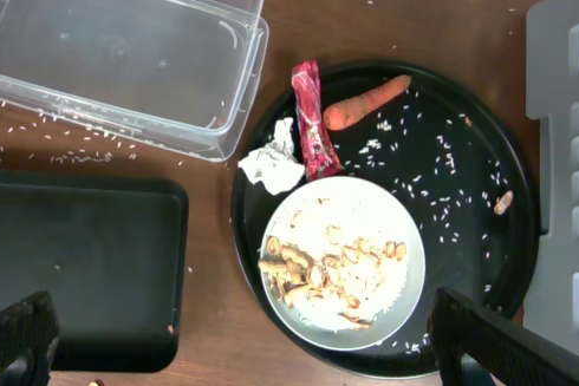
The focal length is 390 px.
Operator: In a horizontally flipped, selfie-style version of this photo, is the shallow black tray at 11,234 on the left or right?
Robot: right
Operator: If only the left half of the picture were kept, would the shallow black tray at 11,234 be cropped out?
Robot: no
